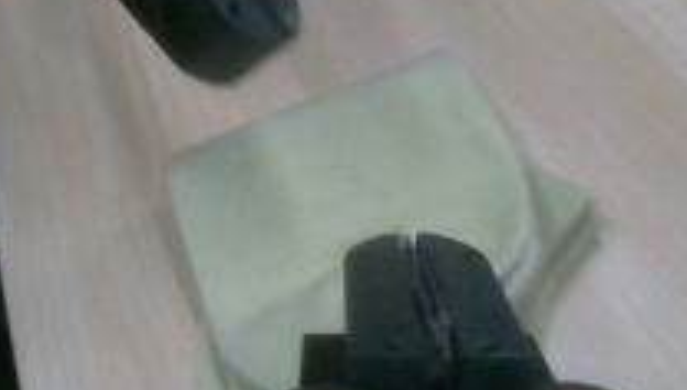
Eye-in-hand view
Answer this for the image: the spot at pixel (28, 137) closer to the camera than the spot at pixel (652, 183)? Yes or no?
No

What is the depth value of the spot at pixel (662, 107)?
Seen from the camera, the spot at pixel (662, 107) lies at a depth of 7.7 in.

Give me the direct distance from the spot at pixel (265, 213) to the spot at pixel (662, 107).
Measured in 3D, the distance from the spot at pixel (265, 213) to the spot at pixel (662, 107) is 4.4 in.

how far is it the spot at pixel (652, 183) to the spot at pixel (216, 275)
Going straight from the spot at pixel (652, 183) to the spot at pixel (216, 275) covers 4.5 in.

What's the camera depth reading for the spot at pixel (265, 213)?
The spot at pixel (265, 213) appears at a camera distance of 7.7 in.

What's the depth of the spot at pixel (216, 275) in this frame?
The spot at pixel (216, 275) sits 7.3 in from the camera.

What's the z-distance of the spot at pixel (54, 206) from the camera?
The spot at pixel (54, 206) sits 8.2 in from the camera.

